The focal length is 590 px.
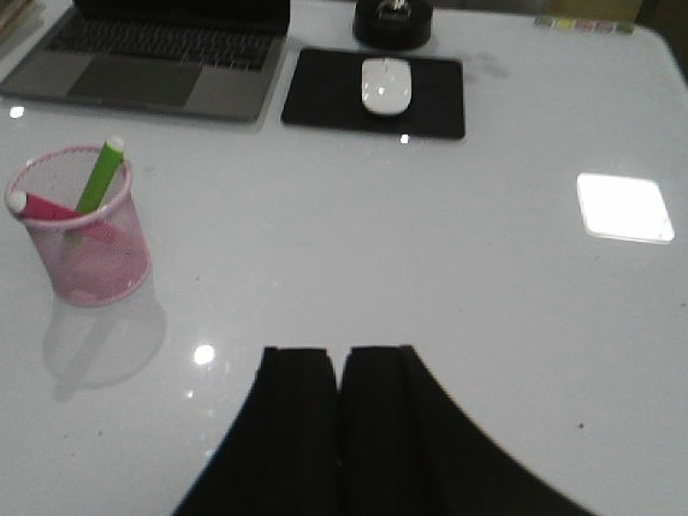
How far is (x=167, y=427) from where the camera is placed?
0.42 m

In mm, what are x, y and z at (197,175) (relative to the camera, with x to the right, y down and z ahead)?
(-150, -85, 602)

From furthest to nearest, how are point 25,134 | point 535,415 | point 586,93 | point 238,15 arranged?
point 238,15, point 586,93, point 25,134, point 535,415

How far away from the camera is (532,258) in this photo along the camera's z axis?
54.6 centimetres

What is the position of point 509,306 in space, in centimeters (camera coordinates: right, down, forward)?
(14.0, 4.0, 50.9)

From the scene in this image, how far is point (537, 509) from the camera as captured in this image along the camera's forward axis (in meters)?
0.07

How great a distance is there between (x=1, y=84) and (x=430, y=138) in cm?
49.7

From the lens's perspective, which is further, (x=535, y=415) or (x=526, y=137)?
(x=526, y=137)

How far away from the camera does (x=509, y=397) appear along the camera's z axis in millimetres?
452

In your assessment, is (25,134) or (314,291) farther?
(25,134)

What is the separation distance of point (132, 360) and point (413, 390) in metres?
0.40

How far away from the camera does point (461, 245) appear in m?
0.55

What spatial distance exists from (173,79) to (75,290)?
32.6cm

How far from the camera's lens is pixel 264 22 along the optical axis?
78.8cm

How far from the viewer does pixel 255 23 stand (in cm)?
78.6

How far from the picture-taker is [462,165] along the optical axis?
2.067 feet

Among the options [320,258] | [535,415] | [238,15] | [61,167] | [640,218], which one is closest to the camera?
[535,415]

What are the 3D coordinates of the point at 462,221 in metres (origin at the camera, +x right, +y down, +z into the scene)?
(0.114, -0.035, 0.573)

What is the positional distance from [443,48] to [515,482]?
78.2cm

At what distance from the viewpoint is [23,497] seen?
390 mm

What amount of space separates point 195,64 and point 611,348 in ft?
1.82

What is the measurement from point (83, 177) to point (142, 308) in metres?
0.12

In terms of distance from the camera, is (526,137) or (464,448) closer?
(464,448)
